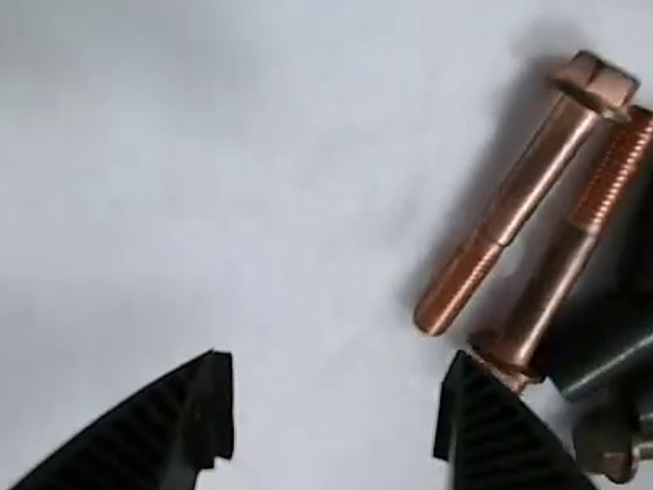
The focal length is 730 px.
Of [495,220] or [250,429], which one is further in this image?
[250,429]

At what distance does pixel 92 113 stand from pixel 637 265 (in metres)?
0.131

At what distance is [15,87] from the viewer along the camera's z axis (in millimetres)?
161

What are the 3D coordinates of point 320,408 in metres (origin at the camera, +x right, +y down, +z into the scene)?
(-0.002, 0.045, 0.198)

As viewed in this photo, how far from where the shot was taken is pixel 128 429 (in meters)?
0.107

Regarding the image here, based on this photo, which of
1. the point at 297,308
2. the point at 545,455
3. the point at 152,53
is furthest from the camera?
the point at 297,308

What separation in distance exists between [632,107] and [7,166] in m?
0.143

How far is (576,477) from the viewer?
9.8 cm

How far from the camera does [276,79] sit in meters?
0.165

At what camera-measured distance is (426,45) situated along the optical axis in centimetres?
16.5

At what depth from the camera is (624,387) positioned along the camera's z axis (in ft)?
0.631

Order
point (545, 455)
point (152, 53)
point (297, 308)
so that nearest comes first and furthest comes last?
1. point (545, 455)
2. point (152, 53)
3. point (297, 308)

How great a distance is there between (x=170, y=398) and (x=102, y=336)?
0.256 feet

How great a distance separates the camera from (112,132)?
16.6 cm

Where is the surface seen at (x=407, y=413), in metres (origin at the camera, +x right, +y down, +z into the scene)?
(0.022, 0.046, 0.200)

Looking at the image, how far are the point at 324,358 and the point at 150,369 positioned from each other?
1.84 inches

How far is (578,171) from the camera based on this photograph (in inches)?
6.99

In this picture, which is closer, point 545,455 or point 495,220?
point 545,455

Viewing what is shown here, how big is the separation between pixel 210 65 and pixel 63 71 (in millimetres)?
33

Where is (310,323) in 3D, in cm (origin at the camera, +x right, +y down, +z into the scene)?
(-0.4, 2.0, 18.8)

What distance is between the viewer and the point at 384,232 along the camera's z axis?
0.180 meters
